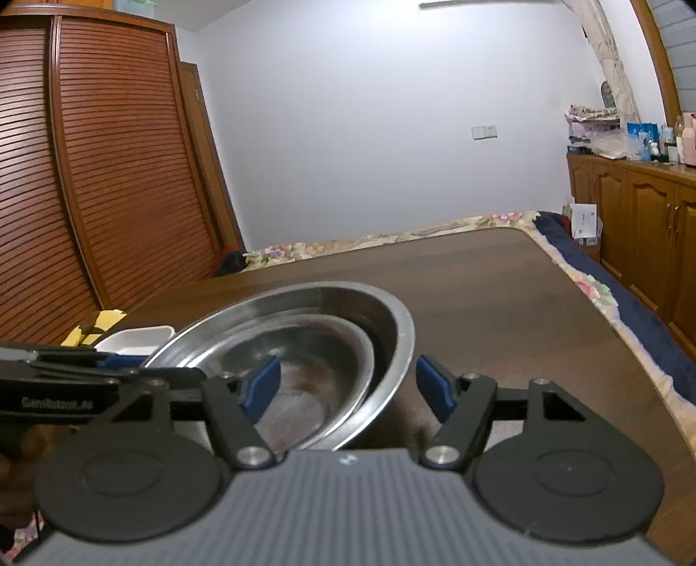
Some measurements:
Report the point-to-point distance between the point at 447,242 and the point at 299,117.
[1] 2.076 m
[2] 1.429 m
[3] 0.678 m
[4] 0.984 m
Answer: 1
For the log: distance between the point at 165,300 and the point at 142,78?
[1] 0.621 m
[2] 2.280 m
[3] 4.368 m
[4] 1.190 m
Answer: 4
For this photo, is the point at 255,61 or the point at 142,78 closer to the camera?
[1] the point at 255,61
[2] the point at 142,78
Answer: 2
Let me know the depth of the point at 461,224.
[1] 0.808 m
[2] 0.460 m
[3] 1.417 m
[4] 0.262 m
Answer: 3
